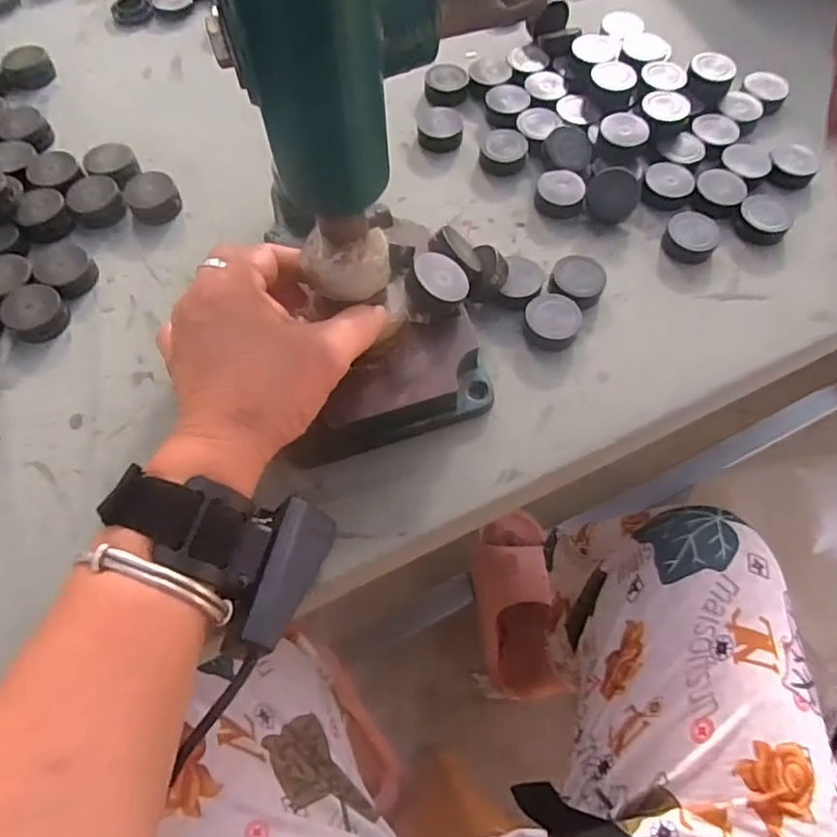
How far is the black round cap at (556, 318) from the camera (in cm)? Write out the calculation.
Edge pixels: (523, 321), (582, 321)
True span ≈ 3.5 cm
Span in the image = 582 − 523 = 59 px
Focal length ≈ 590 px
Depth = focal length × true span ÷ span in the image = 590 × 3.5 ÷ 59 = 35.0 cm
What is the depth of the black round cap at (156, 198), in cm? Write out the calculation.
Edge pixels: (122, 198), (181, 198)
True span ≈ 3.9 cm
Span in the image = 181 − 122 = 59 px
Depth = focal length × true span ÷ span in the image = 590 × 3.9 ÷ 59 = 39.0 cm
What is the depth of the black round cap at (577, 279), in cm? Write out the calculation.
Edge pixels: (554, 265), (602, 292)
True span ≈ 3.4 cm
Span in the image = √((602 − 554)² + (292 − 265)²) = 55 px
Depth = focal length × true span ÷ span in the image = 590 × 3.4 ÷ 55 = 36.5 cm
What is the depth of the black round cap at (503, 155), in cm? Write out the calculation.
Edge pixels: (478, 152), (528, 152)
True span ≈ 3.5 cm
Span in the image = 528 − 478 = 50 px
Depth = focal length × true span ÷ span in the image = 590 × 3.5 ÷ 50 = 41.3 cm
